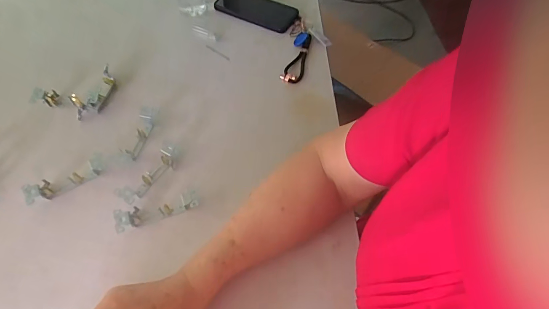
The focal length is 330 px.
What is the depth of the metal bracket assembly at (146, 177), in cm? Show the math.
Edge pixels: (123, 199), (176, 150)
Real size ≈ 10.3 cm
Size in pixels = √((176 - 123)² + (199 - 150)²) = 72 px
Depth = focal length · real size / size in pixels = 330 · 10.3 / 72 = 47.2 cm
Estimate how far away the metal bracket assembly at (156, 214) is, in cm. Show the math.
Edge pixels: (115, 222), (199, 201)
Real size ≈ 11.4 cm
Size in pixels = √((199 - 115)² + (222 - 201)²) = 87 px
Depth = focal length · real size / size in pixels = 330 · 11.4 / 87 = 43.2 cm
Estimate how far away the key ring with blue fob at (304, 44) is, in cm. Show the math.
Edge pixels: (319, 31), (280, 78)
Real size ≈ 11.5 cm
Size in pixels = √((319 - 280)² + (78 - 31)²) = 61 px
Depth = focal length · real size / size in pixels = 330 · 11.5 / 61 = 62.2 cm
